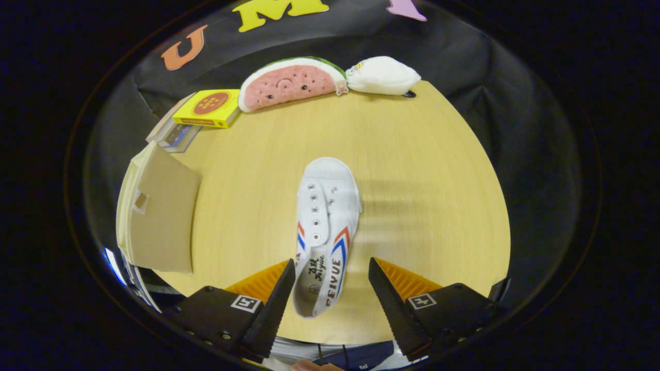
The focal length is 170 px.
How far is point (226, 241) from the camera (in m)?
0.23
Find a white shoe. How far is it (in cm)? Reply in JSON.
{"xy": [328, 194], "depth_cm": 19.1}
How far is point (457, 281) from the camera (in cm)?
16.2
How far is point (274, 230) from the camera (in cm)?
23.7
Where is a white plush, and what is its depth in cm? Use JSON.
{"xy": [379, 76], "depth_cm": 28.7}
